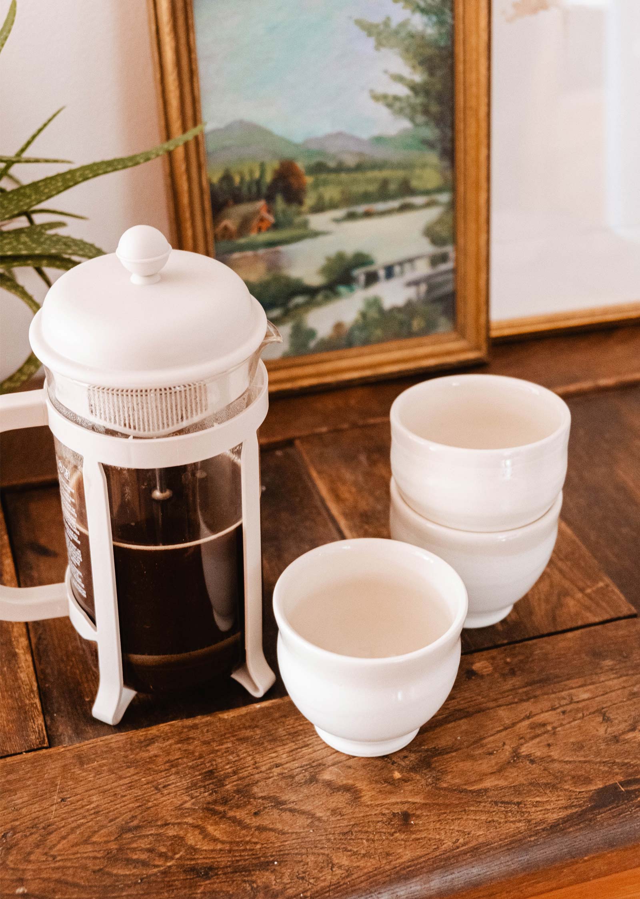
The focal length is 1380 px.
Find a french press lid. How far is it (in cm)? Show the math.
Location: (147, 334)
Endpoints: (31, 344), (266, 326)
Apparent span = sqrt((266 - 31)^2 + (344 - 326)^2) = 236 px
True span: about 10.6 cm
Distance from the camera = focal length * true span / apparent span = 1380 * 10.6 / 236 = 62.0 cm
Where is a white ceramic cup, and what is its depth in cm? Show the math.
Location: (367, 641)
Endpoints: (363, 754), (372, 538)
Apparent span = sqrt((372 - 363)^2 + (754 - 538)^2) = 216 px
True span: about 10.6 cm
Distance from the camera = focal length * true span / apparent span = 1380 * 10.6 / 216 = 67.7 cm
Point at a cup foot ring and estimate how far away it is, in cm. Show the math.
Location: (366, 744)
Endpoints: (320, 738), (409, 743)
Apparent span = sqrt((409 - 320)^2 + (743 - 738)^2) = 89 px
True span: about 4.3 cm
Distance from the camera = focal length * true span / apparent span = 1380 * 4.3 / 89 = 66.7 cm
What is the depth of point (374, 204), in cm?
100.4
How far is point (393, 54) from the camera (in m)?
0.96
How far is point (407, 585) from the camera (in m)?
0.70
